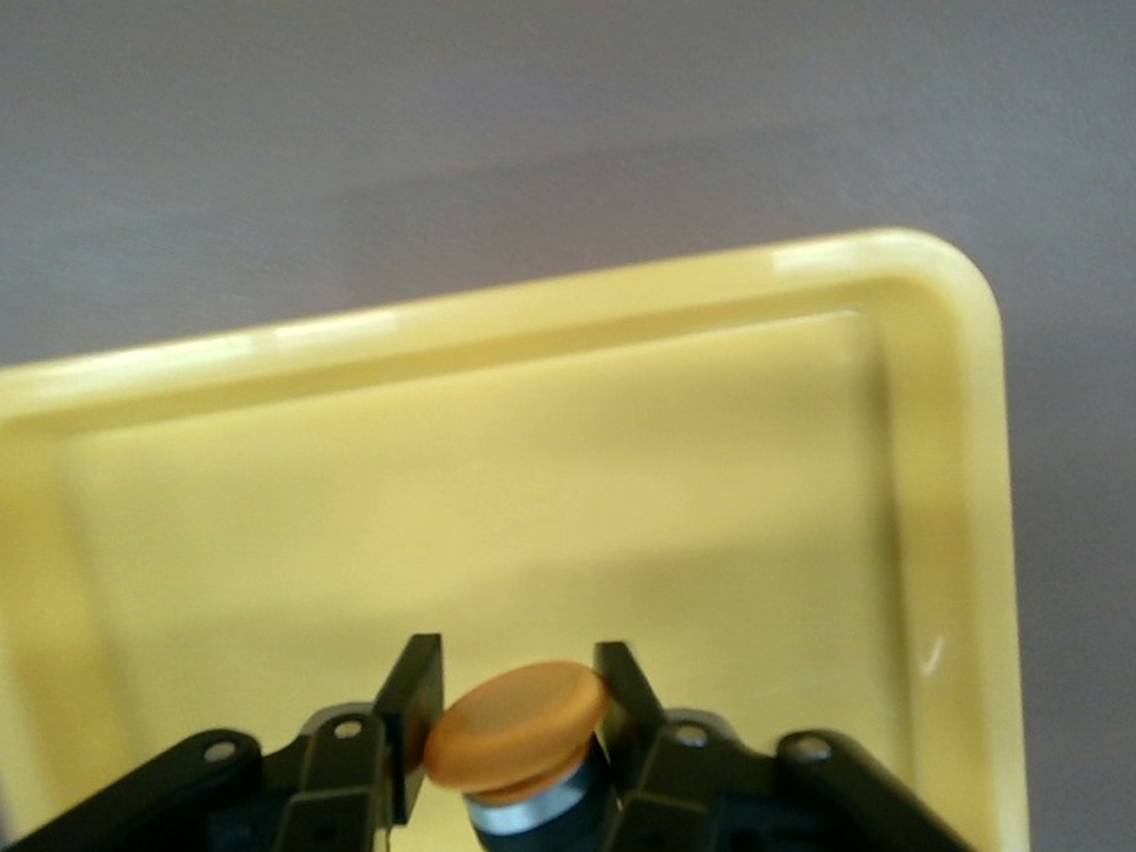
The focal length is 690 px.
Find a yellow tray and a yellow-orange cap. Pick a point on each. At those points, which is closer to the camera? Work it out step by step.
Yellow tray: at (728, 462), depth: about 23.9 cm
Yellow-orange cap: at (515, 735), depth: about 12.6 cm
Compare the depths: 12.6 < 23.9
Answer: yellow-orange cap
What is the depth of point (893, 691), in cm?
25.6
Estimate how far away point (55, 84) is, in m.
0.210
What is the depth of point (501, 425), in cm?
23.3
